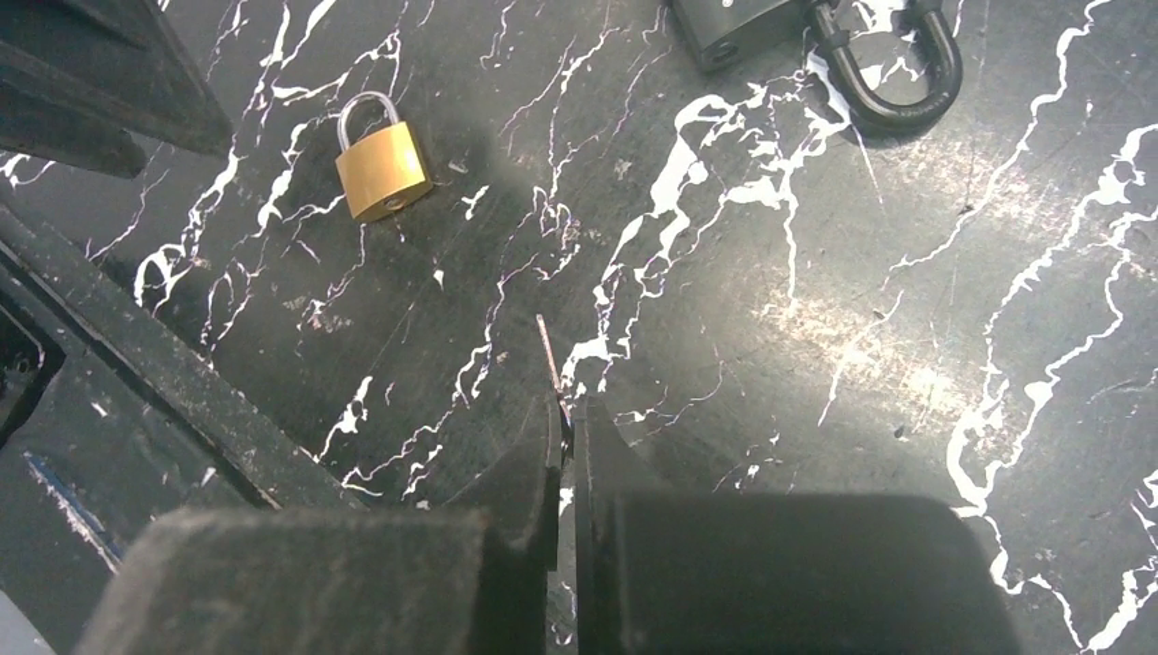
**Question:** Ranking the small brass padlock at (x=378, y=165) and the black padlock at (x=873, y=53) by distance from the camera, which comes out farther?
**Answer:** small brass padlock

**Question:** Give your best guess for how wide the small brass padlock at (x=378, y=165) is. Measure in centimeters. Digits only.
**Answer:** 3.6

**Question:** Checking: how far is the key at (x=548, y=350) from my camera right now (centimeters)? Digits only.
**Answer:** 23.0

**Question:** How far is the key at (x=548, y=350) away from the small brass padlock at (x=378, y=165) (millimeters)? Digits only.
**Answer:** 107

